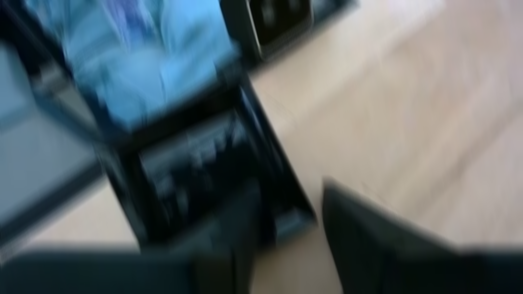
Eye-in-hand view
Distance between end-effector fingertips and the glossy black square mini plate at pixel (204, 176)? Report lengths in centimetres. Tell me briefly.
3.4 cm, roughly.
